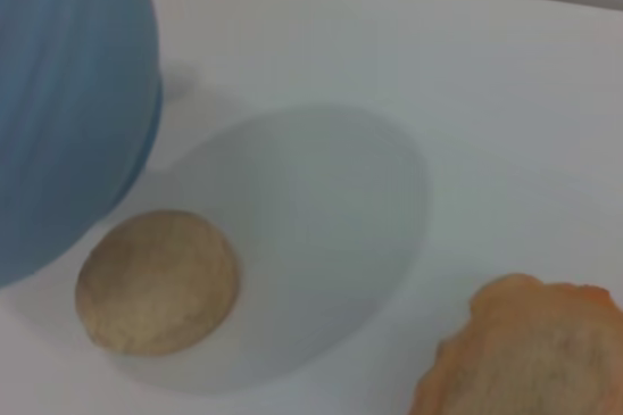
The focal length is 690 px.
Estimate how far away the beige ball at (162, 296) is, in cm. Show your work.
Real span ≈ 5.6 cm
Edge pixels: (125, 222), (187, 346)
Apparent span = √((187 − 125)² + (346 − 222)²) = 139 px
Depth = focal length × real span / apparent span = 690 × 5.6 / 139 = 27.8 cm
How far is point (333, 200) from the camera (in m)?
0.313
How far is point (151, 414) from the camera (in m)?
0.268
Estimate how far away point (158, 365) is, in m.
0.282
